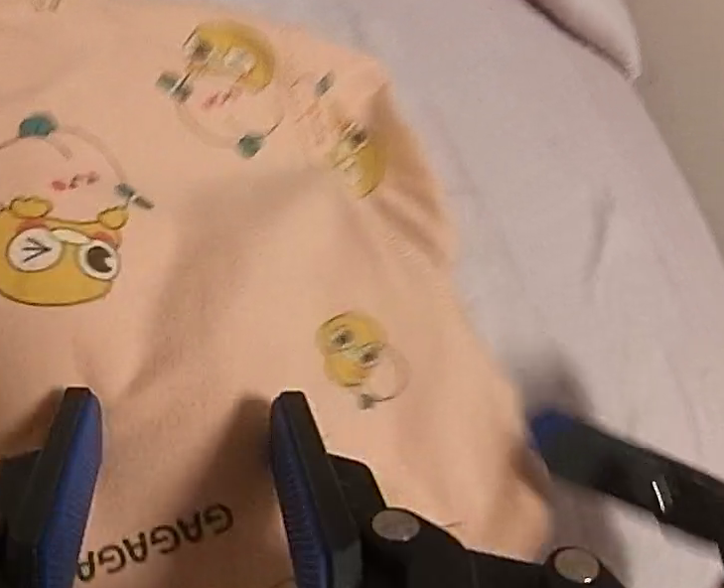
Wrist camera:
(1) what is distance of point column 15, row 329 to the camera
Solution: Maybe 11 cm.
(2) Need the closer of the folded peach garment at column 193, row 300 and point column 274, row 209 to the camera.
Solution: That's the folded peach garment at column 193, row 300.
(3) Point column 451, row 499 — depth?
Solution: Roughly 17 cm.
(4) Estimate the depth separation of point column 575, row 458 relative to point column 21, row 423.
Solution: 10 cm behind.
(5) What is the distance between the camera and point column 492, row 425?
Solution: It's 19 cm away.
